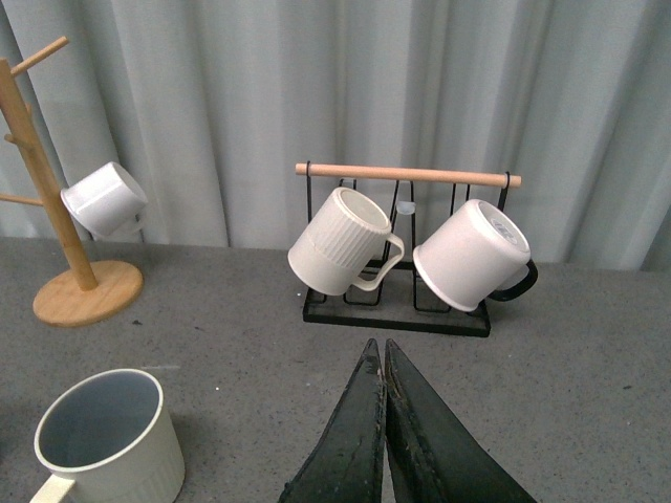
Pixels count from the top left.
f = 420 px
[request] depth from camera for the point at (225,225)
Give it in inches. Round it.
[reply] Estimated at 26 in.
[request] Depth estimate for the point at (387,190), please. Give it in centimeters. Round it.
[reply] I'd say 51 cm.
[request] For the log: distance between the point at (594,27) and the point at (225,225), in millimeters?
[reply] Somewhere around 548 mm.
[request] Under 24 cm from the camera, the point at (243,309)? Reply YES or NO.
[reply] NO
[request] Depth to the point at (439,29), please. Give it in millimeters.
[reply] About 501 mm.
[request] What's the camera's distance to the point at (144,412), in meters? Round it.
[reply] It's roughly 0.34 m from the lens.
